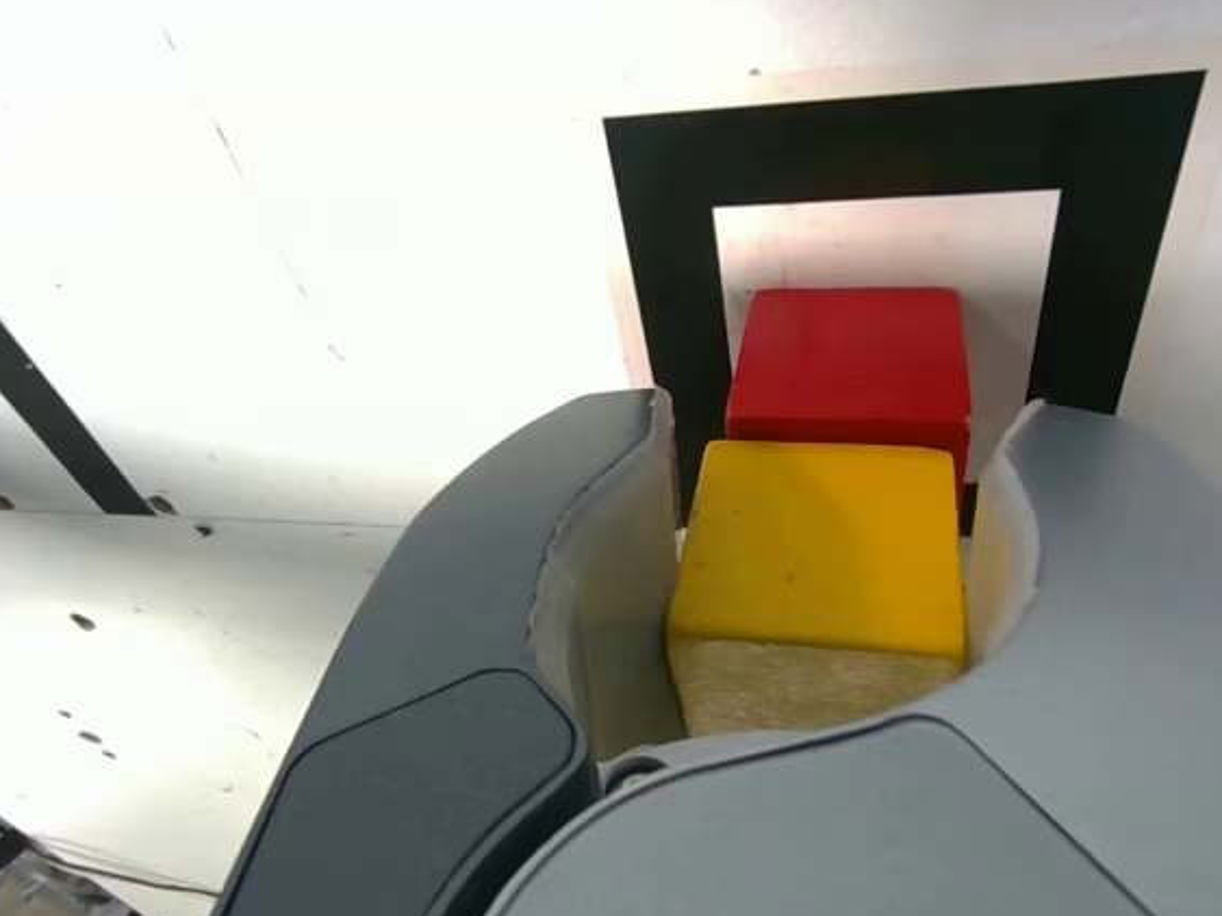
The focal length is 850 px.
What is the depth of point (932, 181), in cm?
14.9
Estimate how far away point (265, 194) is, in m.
0.176
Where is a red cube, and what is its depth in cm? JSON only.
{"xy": [860, 365], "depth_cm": 14.6}
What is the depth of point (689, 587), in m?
0.118
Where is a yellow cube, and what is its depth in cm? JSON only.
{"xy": [817, 606], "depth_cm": 11.3}
